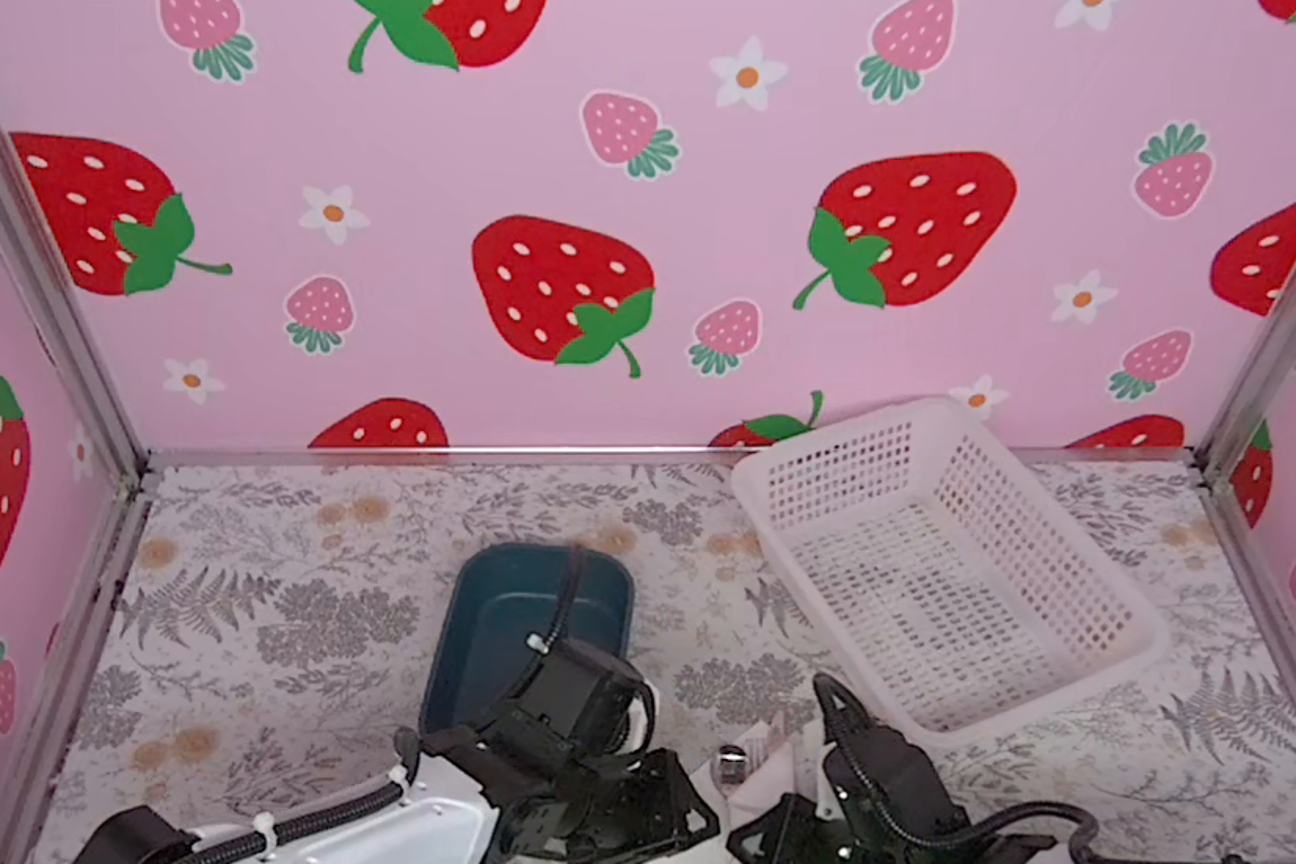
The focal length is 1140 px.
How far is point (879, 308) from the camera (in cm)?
114.7
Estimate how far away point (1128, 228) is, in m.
1.071
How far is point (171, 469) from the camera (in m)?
1.236
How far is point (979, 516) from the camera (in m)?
1.138
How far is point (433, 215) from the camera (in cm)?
106.8
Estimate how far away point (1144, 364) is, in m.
1.197
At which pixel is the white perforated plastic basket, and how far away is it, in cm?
(953, 595), 112.3 cm
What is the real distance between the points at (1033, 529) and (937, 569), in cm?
10.3
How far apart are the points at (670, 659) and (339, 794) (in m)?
0.539
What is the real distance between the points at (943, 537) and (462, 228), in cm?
56.8
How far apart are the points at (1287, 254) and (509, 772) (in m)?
0.929
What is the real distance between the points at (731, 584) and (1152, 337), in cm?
50.5
